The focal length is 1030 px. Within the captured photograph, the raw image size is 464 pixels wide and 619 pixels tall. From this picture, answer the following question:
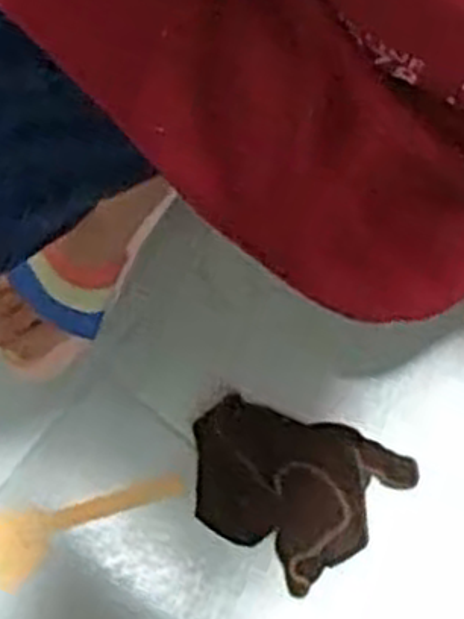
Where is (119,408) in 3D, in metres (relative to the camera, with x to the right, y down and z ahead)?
(-0.090, 0.077, 0.841)

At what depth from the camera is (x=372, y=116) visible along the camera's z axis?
54.9 centimetres

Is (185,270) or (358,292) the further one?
(185,270)

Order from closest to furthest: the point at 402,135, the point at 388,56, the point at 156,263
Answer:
1. the point at 388,56
2. the point at 402,135
3. the point at 156,263

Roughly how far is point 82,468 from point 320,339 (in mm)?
216

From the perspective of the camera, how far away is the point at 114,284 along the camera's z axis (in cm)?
83.2

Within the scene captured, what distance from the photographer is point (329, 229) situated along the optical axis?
571 mm

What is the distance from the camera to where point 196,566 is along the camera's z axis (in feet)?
2.72

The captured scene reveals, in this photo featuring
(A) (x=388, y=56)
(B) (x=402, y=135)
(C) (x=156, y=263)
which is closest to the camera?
(A) (x=388, y=56)

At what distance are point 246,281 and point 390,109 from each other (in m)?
0.33

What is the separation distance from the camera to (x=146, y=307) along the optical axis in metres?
0.84

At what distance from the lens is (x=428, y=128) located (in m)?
0.55

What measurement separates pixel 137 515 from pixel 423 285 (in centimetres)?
35.4

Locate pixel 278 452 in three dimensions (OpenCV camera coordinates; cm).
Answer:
(3.4, 10.4, 80.1)

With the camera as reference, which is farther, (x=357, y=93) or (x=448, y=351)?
(x=448, y=351)

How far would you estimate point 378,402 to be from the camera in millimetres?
862

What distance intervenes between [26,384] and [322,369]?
238 millimetres

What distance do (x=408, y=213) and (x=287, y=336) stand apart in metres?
0.30

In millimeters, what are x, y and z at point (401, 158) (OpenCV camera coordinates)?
(92, -82, 563)

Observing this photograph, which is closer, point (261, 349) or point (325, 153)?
point (325, 153)

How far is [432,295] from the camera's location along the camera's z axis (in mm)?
591

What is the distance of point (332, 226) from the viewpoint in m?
0.57

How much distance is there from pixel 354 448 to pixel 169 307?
18.0 cm
